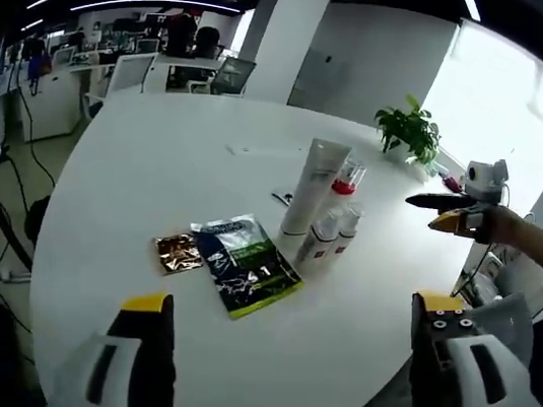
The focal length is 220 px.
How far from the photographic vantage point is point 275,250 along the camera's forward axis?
328mm

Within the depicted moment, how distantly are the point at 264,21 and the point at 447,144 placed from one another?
275.4 cm

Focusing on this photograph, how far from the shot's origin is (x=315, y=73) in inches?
122.65

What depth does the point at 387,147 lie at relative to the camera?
0.942 m

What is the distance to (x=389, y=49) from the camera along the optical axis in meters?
2.002

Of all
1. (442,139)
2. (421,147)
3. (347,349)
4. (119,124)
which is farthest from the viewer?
(442,139)

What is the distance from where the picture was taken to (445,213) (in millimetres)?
219

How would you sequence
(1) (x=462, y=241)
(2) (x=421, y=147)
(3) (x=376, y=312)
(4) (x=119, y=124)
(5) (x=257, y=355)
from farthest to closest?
(2) (x=421, y=147) > (1) (x=462, y=241) > (4) (x=119, y=124) > (3) (x=376, y=312) > (5) (x=257, y=355)

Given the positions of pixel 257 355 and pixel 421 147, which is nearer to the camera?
pixel 257 355

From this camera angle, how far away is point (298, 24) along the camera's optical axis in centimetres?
211.5

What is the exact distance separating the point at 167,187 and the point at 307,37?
3.035m

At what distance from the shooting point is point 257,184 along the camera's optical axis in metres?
0.462

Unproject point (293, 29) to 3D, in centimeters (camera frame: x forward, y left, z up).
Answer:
(215.3, -22.2, 230.8)

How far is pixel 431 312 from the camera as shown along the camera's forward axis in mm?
68

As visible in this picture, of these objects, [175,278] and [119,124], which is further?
[119,124]

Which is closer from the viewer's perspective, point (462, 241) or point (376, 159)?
point (462, 241)

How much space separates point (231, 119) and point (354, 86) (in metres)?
2.669

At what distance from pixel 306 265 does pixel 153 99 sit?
861 mm

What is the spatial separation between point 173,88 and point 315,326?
9.001ft

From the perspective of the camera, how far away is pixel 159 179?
0.385 m

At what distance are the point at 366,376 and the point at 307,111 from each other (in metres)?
1.275

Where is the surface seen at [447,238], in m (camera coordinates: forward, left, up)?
(0.540, -0.590, -0.123)

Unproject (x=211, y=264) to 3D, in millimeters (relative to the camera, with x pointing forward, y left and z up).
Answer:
(281, 84, -84)
